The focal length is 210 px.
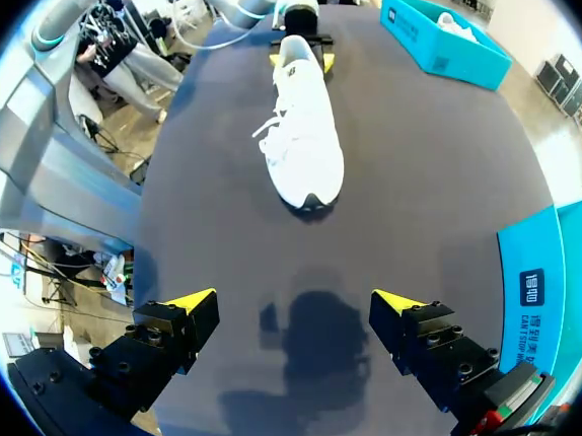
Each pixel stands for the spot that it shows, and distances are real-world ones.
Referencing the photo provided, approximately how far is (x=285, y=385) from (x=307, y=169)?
0.285 metres

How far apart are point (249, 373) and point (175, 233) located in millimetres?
242

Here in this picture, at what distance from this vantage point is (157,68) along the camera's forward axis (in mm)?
1100

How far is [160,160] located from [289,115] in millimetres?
287

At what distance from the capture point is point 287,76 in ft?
0.919

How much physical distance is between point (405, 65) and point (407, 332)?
573 millimetres

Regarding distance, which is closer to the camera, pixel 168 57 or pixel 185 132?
pixel 185 132

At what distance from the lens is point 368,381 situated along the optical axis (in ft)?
0.693

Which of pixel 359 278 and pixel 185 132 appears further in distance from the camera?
pixel 185 132

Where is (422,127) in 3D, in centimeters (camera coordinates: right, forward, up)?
(24.0, 31.2, 16.6)

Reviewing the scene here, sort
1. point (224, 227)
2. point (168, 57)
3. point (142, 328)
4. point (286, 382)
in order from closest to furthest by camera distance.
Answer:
point (142, 328) < point (286, 382) < point (224, 227) < point (168, 57)

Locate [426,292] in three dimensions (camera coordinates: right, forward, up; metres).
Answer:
(0.185, 0.237, -0.103)

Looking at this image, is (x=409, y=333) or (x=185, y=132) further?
(x=185, y=132)

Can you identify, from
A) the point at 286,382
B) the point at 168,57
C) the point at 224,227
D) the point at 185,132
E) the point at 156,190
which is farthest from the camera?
the point at 168,57

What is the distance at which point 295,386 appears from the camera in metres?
0.223

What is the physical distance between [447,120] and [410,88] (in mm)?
106

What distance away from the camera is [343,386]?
0.702 ft

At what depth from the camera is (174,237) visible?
0.309 meters

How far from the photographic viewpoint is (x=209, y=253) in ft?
0.963

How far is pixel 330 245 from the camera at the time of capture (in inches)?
10.84

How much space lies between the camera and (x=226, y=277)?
280 millimetres

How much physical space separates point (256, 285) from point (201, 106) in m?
0.388

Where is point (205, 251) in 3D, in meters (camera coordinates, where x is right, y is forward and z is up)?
(-0.127, 0.296, -0.050)
